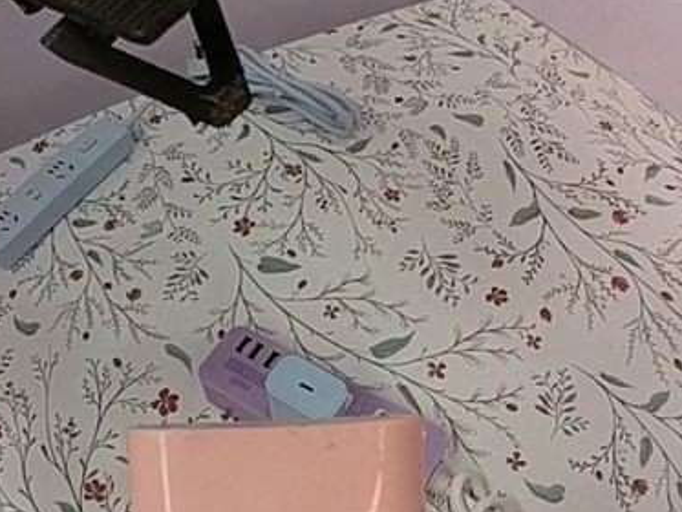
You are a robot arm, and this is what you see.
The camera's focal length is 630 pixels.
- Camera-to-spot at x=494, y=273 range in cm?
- 47.0 cm.
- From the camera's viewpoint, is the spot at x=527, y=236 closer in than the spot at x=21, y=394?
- No.
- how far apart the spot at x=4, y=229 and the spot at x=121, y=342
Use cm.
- 15.3 cm.
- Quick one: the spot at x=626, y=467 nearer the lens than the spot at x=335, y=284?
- Yes.
